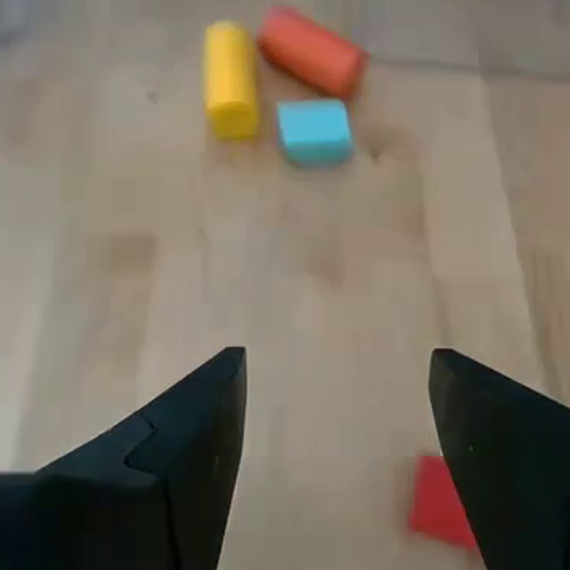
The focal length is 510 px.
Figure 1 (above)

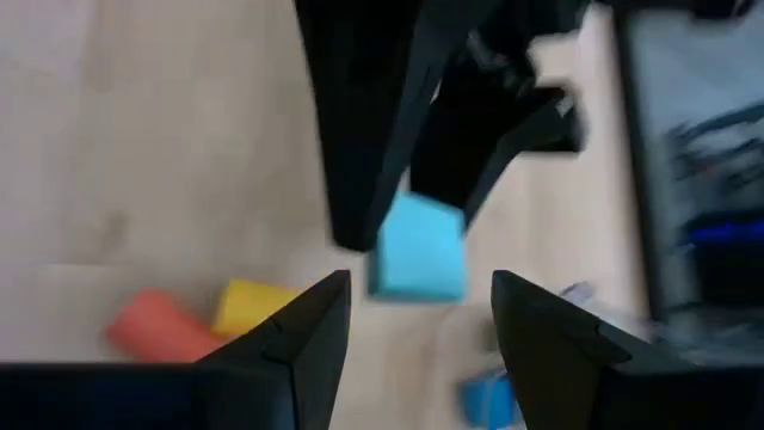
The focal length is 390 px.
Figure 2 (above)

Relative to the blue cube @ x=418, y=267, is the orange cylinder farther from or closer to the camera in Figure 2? farther
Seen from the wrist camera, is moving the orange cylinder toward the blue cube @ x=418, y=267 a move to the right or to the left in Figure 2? right
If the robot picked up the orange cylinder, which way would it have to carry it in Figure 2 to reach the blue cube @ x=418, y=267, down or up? up
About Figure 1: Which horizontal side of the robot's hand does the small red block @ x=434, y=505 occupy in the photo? right
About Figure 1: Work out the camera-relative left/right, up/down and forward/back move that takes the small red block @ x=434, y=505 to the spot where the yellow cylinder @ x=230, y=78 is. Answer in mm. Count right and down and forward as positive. -88, -196, 76
